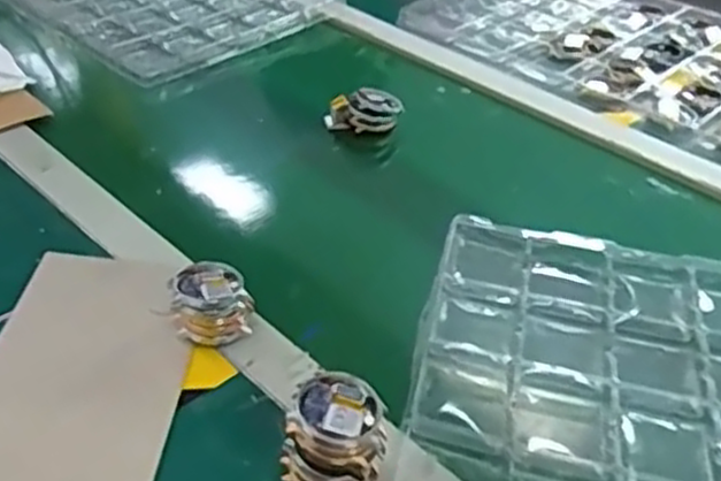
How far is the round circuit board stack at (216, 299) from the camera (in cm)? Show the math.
Opposite edges: (211, 261), (211, 347)
Physical span ~ 5.7 cm
Span in the image = 347 - 261 = 86 px
Focal length ~ 850 px
Distance from the camera = focal length * physical span / span in the image = 850 * 5.7 / 86 = 56.3 cm
